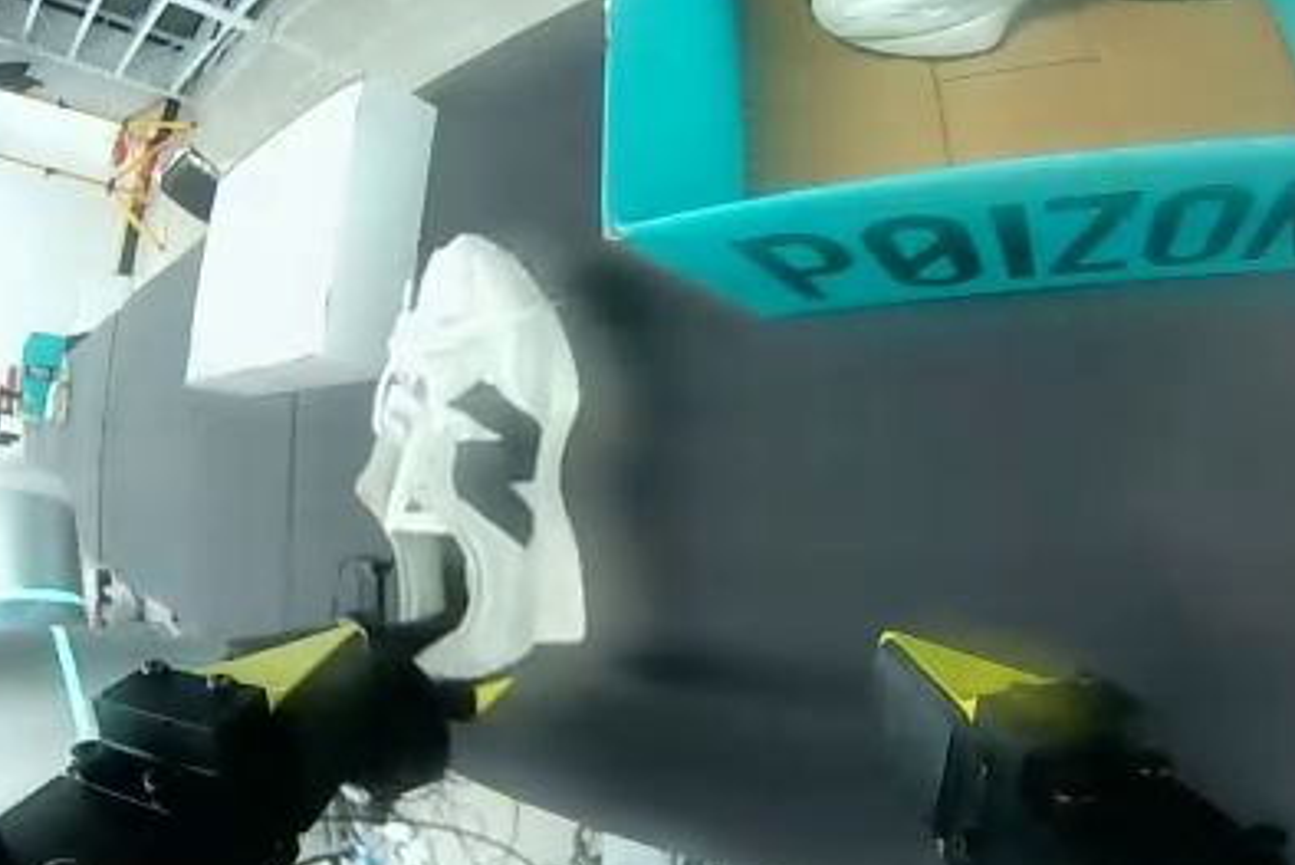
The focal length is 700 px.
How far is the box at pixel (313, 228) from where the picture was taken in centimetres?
I'd estimate 60.4 cm.

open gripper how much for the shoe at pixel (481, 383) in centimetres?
I'd estimate 12.0 cm.

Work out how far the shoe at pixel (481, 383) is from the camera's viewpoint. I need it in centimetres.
40.4 cm from the camera.

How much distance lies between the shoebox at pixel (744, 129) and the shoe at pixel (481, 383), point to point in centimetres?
Straight line: 24.6 cm.

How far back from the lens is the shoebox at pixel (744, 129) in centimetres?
About 45.1 cm.

